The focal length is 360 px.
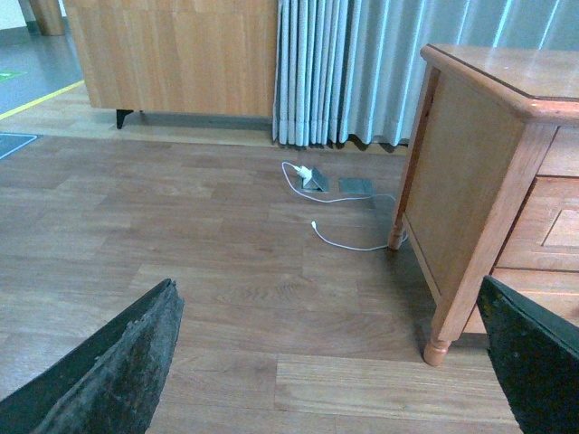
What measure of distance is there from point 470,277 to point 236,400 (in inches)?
17.45

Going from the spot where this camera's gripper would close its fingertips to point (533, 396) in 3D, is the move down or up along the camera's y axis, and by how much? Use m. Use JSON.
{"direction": "down", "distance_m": 0.020}

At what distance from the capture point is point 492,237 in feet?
1.648

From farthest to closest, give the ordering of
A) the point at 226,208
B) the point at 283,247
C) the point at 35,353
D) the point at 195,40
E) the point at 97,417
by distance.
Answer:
the point at 195,40 > the point at 226,208 > the point at 283,247 > the point at 35,353 > the point at 97,417

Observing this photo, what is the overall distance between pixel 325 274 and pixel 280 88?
846mm

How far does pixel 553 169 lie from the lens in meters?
0.444

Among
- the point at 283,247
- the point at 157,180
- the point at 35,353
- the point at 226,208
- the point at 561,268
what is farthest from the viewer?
the point at 157,180

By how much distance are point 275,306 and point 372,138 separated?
108.7 cm

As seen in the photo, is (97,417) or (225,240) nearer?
(97,417)

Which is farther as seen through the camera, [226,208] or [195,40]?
[195,40]

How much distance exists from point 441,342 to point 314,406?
0.256 meters

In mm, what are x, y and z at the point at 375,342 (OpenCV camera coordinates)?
(180, 249, 747)

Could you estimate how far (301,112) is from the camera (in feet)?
4.831

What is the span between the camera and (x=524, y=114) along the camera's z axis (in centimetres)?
39.6

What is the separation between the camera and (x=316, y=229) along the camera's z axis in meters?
1.086

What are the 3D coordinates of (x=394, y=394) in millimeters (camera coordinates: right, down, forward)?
(191, 312, 648)

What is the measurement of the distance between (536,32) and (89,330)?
172.1 cm

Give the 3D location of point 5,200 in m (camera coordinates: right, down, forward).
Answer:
(-0.914, -0.070, 1.152)

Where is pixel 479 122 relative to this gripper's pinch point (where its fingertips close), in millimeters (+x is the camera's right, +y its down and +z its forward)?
(266, -163, 419)

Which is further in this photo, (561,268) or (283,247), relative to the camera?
(283,247)

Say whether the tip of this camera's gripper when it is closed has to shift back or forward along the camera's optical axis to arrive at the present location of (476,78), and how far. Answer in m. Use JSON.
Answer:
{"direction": "forward", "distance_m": 0.398}

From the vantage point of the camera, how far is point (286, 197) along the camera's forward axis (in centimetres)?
123.3

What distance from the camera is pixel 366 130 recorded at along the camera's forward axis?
5.176 feet

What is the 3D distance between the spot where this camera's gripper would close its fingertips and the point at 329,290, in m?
0.791

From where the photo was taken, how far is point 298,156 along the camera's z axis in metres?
1.517

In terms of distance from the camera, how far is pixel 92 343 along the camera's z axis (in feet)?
0.234

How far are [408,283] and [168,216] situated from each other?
2.368 feet
